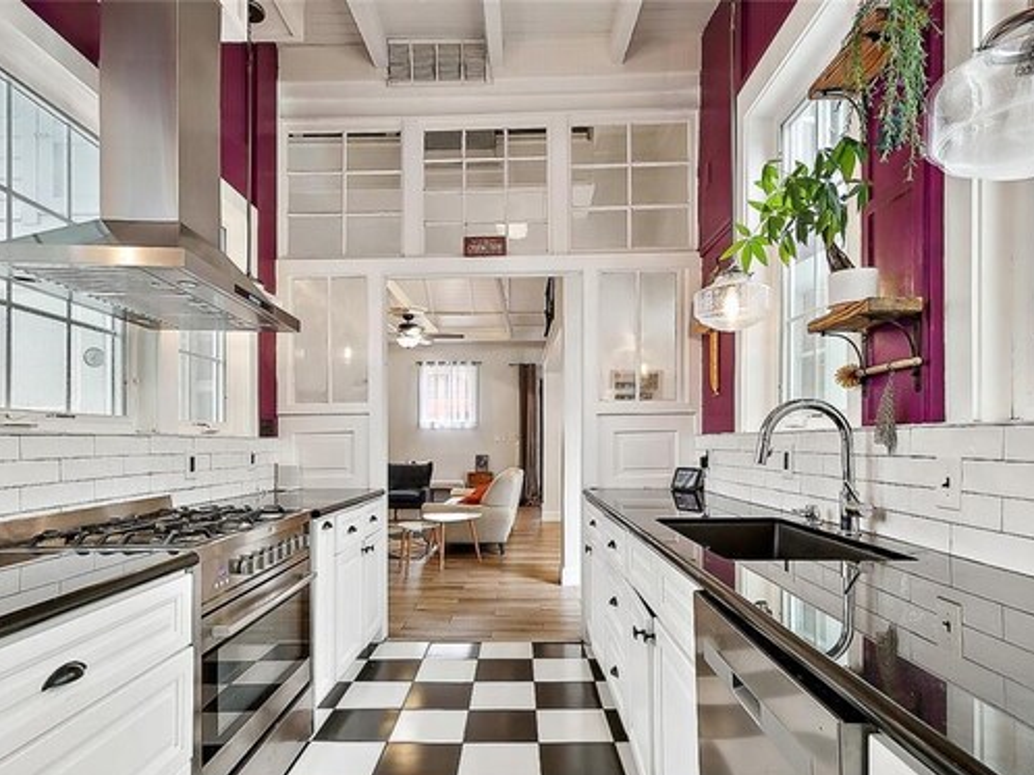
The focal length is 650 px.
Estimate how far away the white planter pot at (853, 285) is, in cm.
179.4
